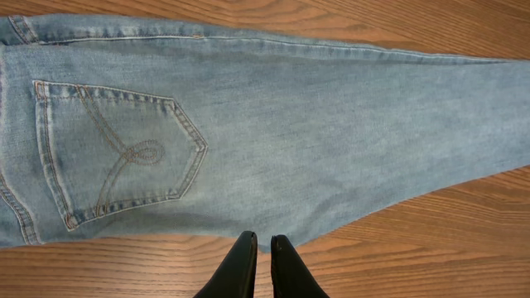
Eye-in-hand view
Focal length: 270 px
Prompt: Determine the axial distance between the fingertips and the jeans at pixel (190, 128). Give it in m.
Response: 0.210 metres

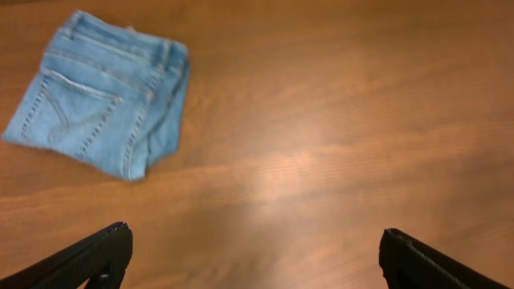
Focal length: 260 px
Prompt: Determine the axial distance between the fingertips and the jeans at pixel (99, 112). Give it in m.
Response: 0.312 metres

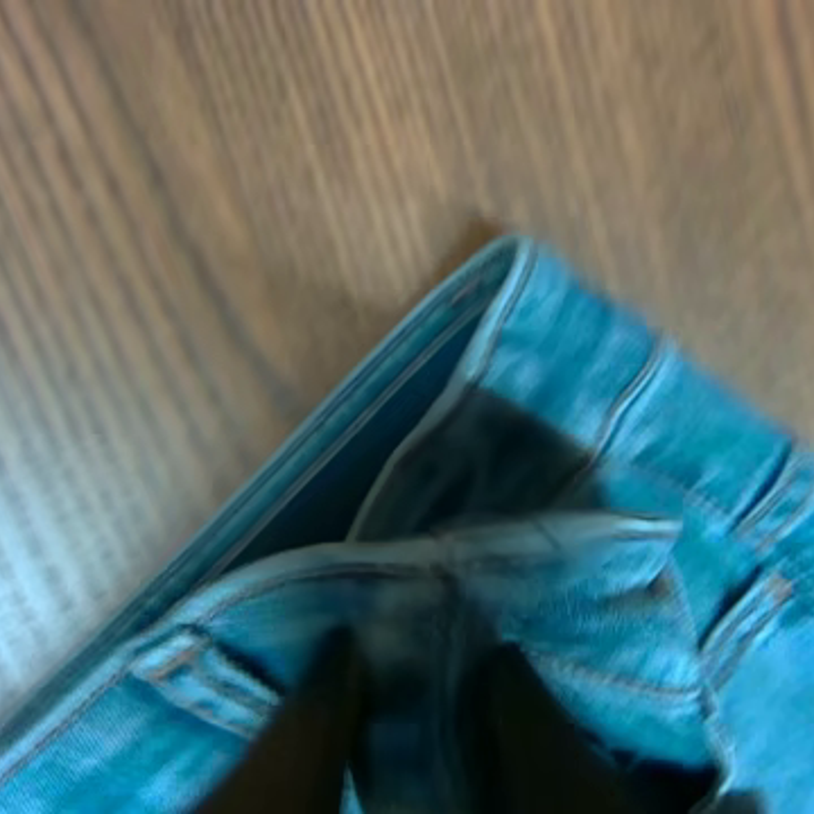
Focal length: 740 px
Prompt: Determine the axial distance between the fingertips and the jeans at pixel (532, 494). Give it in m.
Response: 0.074 metres

